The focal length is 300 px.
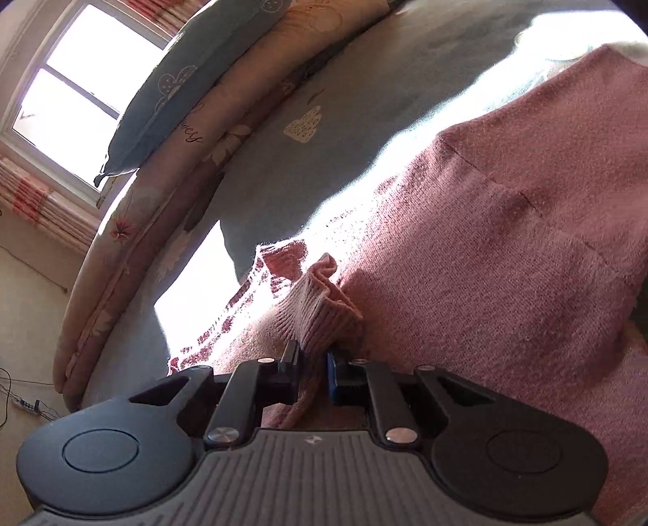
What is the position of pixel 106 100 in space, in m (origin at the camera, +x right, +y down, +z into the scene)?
(-1.661, -1.424, 1.677)

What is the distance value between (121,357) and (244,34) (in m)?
0.80

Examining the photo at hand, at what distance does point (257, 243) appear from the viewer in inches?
12.49

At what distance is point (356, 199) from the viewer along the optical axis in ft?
0.73

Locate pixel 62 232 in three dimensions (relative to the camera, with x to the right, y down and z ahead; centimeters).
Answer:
(-211.7, -38.5, 187.9)

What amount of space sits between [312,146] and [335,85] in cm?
18.5

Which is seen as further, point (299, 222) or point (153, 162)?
point (153, 162)

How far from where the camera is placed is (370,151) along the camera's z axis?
250mm

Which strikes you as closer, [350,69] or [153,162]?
[350,69]

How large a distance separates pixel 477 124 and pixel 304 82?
0.62 m

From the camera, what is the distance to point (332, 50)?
58.1 cm

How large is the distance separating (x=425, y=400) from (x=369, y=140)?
0.823 feet

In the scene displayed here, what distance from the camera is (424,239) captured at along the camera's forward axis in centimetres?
15.5

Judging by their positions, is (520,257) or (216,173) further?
(216,173)

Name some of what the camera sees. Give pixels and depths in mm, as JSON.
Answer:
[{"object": "pink-and-cream knitted sweater", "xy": [506, 243], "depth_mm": 117}]

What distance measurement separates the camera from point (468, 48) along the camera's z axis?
226mm

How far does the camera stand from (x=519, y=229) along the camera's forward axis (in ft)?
0.37

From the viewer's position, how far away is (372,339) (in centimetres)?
14.9
